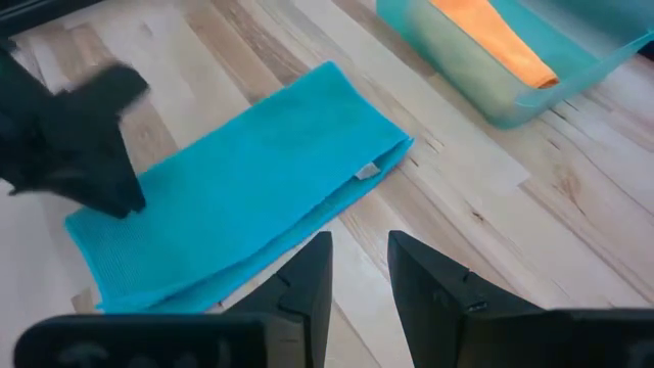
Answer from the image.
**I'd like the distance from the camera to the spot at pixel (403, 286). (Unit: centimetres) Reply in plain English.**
The camera is separated from the spot at pixel (403, 286) by 9.0 cm.

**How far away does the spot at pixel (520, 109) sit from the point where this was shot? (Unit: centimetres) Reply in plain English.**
From the viewpoint of this photo, the spot at pixel (520, 109) is 31.5 cm away.

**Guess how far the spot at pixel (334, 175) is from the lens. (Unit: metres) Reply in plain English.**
The distance from the camera to the spot at pixel (334, 175) is 0.317 m.

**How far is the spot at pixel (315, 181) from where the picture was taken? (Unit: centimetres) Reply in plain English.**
The estimated depth of the spot at pixel (315, 181) from the camera is 31.4 cm.

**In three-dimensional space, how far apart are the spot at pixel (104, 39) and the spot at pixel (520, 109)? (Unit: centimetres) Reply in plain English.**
The 3D distance between the spot at pixel (104, 39) and the spot at pixel (520, 109) comes to 49.5 cm.

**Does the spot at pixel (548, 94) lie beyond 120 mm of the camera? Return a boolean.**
True

